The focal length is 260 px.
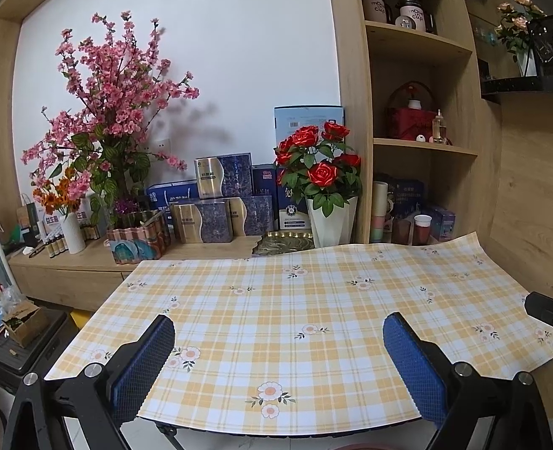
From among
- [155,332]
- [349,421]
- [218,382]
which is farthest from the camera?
[218,382]

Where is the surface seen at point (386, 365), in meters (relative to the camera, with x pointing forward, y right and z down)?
(0.379, 0.195, 0.244)

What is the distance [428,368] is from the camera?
0.222 feet

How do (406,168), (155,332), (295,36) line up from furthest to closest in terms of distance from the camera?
1. (406,168)
2. (295,36)
3. (155,332)

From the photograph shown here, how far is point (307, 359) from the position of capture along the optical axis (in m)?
0.416

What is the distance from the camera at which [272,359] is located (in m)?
0.420

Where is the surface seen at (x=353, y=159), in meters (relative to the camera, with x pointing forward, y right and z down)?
(0.773, 0.241, -0.208)

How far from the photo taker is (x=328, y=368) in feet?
1.283

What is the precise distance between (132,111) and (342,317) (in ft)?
3.119

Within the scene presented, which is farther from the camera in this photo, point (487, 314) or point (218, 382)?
point (487, 314)

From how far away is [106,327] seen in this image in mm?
487

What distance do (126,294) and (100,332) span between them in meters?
0.169

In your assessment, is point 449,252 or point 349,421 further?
point 449,252

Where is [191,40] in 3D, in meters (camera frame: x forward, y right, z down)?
(0.920, -0.381, -0.849)

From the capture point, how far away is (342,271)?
2.289 ft

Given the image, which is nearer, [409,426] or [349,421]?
[349,421]

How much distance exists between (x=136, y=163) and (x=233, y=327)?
2.862 feet

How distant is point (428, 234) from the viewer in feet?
2.733

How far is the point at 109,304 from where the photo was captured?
578 millimetres

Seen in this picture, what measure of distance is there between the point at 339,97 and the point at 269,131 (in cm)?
33.5

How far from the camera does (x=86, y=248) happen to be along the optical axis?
1.056 meters

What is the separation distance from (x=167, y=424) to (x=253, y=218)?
816 millimetres

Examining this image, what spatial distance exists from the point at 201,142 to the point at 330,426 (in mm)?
1122
